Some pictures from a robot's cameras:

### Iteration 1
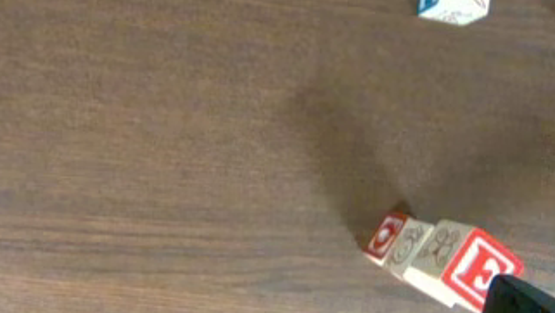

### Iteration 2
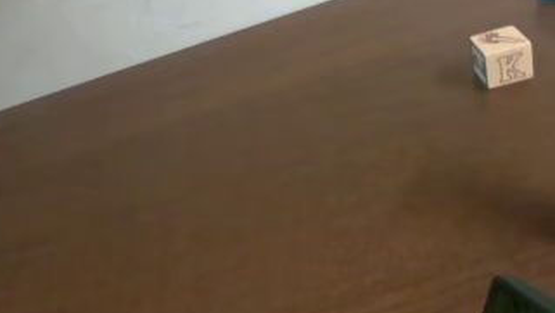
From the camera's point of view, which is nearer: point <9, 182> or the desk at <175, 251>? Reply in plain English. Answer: Of the two, point <9, 182> and the desk at <175, 251>, the one nearest the camera is the desk at <175, 251>.
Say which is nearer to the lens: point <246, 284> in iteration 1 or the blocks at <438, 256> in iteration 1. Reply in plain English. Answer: Comparing how far point <246, 284> in iteration 1 and the blocks at <438, 256> in iteration 1 are from the camera, the nearer is the blocks at <438, 256> in iteration 1.
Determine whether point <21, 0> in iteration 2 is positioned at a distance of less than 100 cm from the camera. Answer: yes
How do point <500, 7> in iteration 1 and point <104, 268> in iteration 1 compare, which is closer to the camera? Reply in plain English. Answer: Of point <500, 7> in iteration 1 and point <104, 268> in iteration 1, the shallower in depth is point <104, 268> in iteration 1.
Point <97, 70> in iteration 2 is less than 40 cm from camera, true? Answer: no
